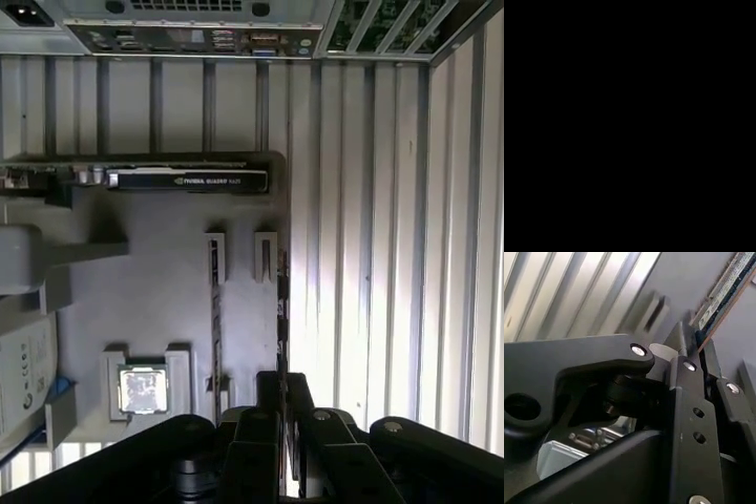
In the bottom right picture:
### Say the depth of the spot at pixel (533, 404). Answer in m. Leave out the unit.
0.073

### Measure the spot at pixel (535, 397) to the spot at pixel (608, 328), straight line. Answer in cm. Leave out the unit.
24.9

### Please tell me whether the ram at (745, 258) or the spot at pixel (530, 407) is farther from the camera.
ram at (745, 258)

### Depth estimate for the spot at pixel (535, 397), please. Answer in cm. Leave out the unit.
7.3

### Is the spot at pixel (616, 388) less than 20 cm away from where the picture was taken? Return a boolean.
True

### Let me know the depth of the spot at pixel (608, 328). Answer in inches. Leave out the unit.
12.5

